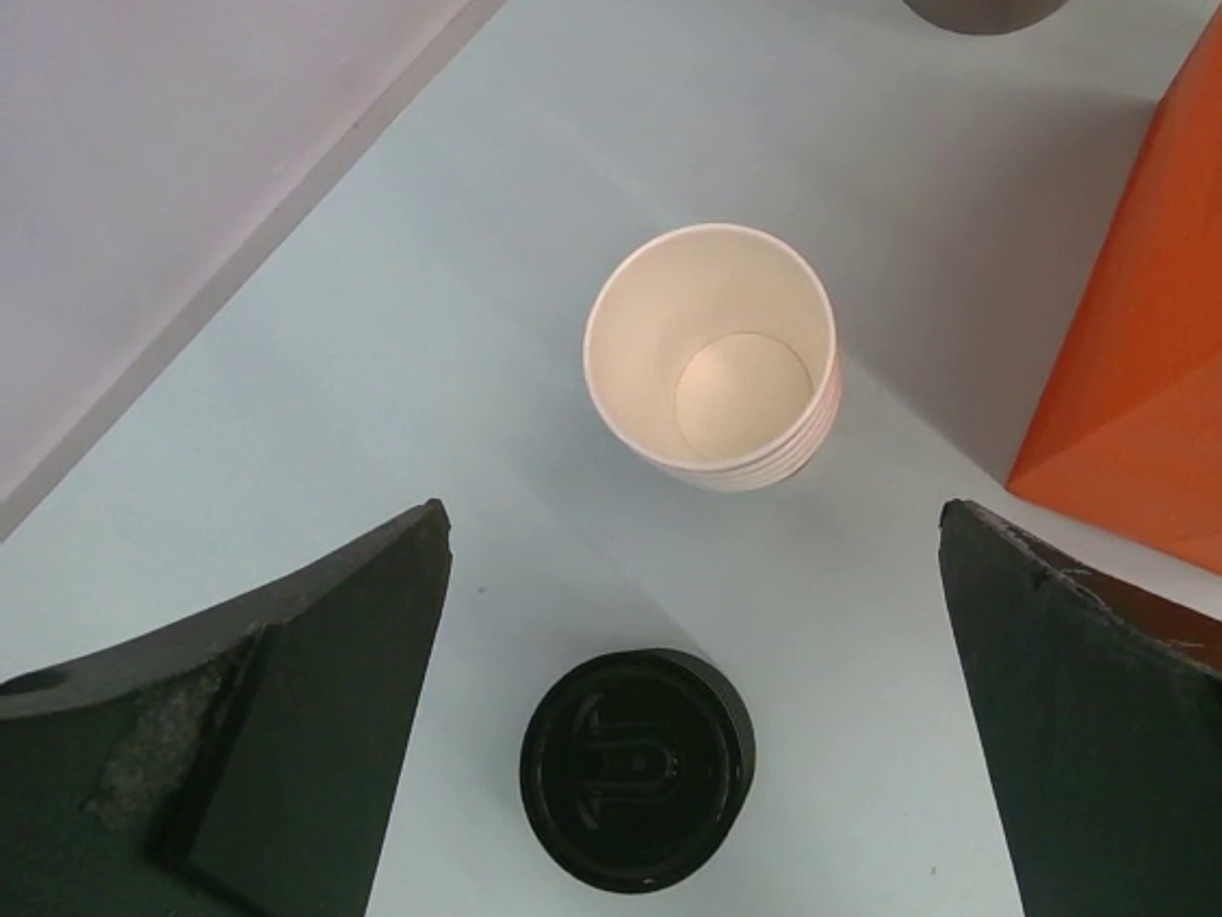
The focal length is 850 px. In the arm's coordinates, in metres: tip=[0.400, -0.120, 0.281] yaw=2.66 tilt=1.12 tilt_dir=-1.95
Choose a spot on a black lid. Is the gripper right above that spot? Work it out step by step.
Black lid: at (638, 757)
Spot straight below the gripper: (816, 587)
Offset right in the picture ≈ -0.069 m
Offset up in the picture ≈ -0.069 m
Picture right, in the arm's axes = (cos(yaw), sin(yaw)) = (cos(2.66), sin(2.66)) = (-0.886, 0.463)
Picture up, in the arm's axes = (-sin(yaw), cos(yaw)) = (-0.463, -0.886)
Move = offset right · picture right + offset up · picture up = -0.069 · (-0.886, 0.463) + (-0.069) · (-0.463, -0.886) = (0.093, 0.029) m
Target = tip + move = (0.400, -0.120) + (0.093, 0.029) = (0.493, -0.091) m
Distance to move = √(0.093² + 0.029²) = 0.097 m
Lined up (within 0.02 m)? 0.097 ≥ 0.02, so no
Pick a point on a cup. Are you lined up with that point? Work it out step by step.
Cup: at (709, 345)
Spot straight below the gripper: (816, 587)
Offset right in the picture ≈ -0.039 m
Offset up in the picture ≈ 0.105 m
Picture right, in the arm's axes = (cos(yaw), sin(yaw)) = (cos(2.66), sin(2.66)) = (-0.886, 0.463)
Picture up, in the arm's axes = (-sin(yaw), cos(yaw)) = (-0.463, -0.886)
Move = offset right · picture right + offset up · picture up = -0.039 · (-0.886, 0.463) + 0.105 · (-0.463, -0.886) = (-0.014, -0.111) m
Target = tip + move = (0.400, -0.120) + (-0.014, -0.111) = (0.386, -0.231) m
Distance to move = √((-0.014)² + (-0.111)²) = 0.112 m
Lined up (within 0.02 m)? 0.112 ≥ 0.02, so no
